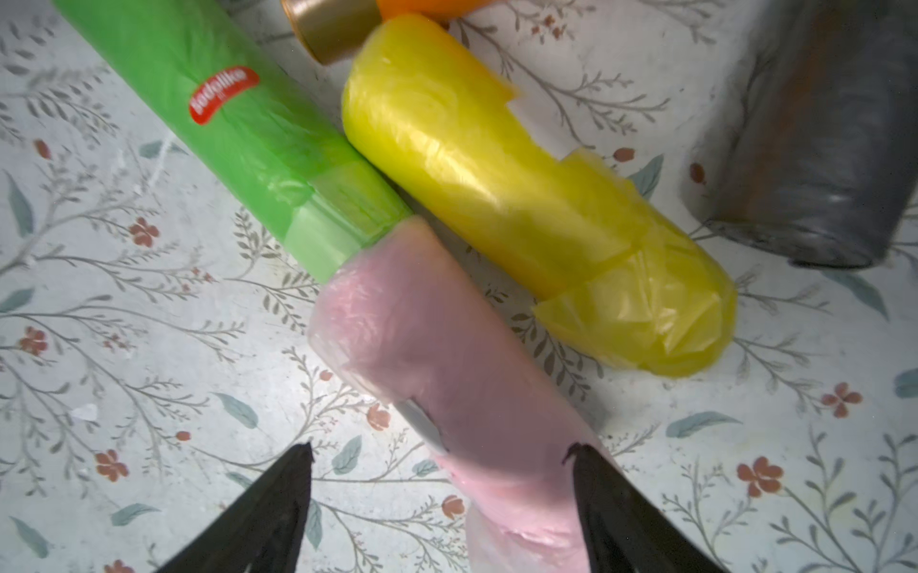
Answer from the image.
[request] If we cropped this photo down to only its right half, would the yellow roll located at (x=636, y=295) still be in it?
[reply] yes
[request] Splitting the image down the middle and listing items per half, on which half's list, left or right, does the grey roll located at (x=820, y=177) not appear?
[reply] left
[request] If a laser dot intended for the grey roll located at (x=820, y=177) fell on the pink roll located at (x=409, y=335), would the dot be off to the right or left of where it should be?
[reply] left
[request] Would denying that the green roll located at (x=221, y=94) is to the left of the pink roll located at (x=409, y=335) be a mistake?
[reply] yes
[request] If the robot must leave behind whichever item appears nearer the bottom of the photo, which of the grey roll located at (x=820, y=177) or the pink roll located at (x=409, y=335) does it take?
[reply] the grey roll
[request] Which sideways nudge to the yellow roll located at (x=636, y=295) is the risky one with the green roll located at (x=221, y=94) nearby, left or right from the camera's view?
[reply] left
